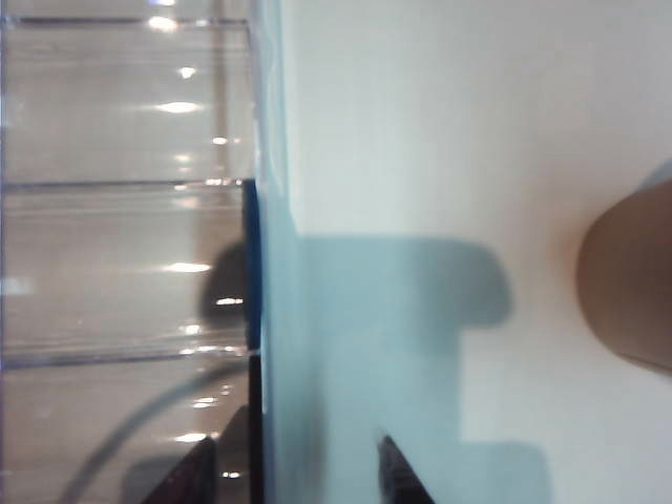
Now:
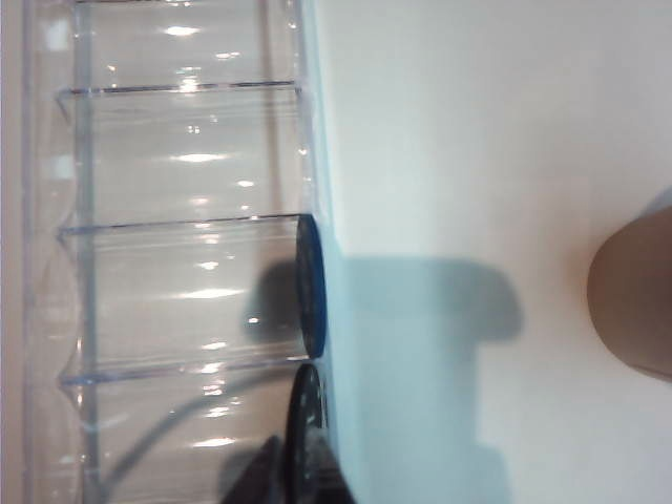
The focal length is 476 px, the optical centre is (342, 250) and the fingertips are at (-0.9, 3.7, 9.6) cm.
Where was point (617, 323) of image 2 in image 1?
[609, 308]
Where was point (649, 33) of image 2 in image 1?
out of view
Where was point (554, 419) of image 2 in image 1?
[544, 413]
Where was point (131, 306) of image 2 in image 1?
[51, 282]
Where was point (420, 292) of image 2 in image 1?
[393, 273]
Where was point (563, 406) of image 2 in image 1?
[553, 399]
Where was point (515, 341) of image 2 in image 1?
[502, 327]
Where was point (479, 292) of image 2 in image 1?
[463, 272]
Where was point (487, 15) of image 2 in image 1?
out of view
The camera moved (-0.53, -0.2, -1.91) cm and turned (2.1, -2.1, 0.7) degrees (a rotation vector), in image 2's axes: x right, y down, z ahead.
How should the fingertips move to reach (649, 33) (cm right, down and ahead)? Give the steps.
In image 1: out of view, so can't triangulate
Depth by eye: about 17.1 cm
Right of the camera = (x - centre x) * depth / focal length = (649 - 342) * 17.1 / 476 = 11.0 cm
Down from the camera = (y - centre y) * depth / focal length = (33 - 250) * 17.1 / 476 = -7.8 cm
Offset = (right, down, depth) - fingertips = (11.0, -7.8, 17.1) - (-0.9, 3.7, 9.6) = (11.9, -11.5, 7.5) cm
Between the fingers? no
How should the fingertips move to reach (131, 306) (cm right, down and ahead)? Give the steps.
In image 1: (51, 282)
Lens distortion: small
Without the rotation = (51, 282) rotated by (-2.1, 2.1, -0.7) degrees = (74, 302)
Disparity in x = 74 - 131 = -57 px
Pixels from centre = 74 - 342 = -268 px
Depth = (focal length * move right - pixels from centre * move ahead) / disparity = (476 * (-0.53) - (-268) * (-1.91)) / (-57) = (-252.28 - 511.88) / (-57) = -764.16 / (-57) = 13.4 cm
Right of the camera = (x - centre x) * depth / focal length = (131 - 342) * 13.4 / 476 = -5.9 cm
Down from the camera = (y - centre y) * depth / focal length = (306 - 250) * 13.4 / 476 = 1.6 cm
Offset = (right, down, depth) - fingertips = (-5.9, 1.6, 13.4) - (-0.9, 3.7, 9.6) = (-5.0, -2.1, 3.8) cm
Between the fingers? no
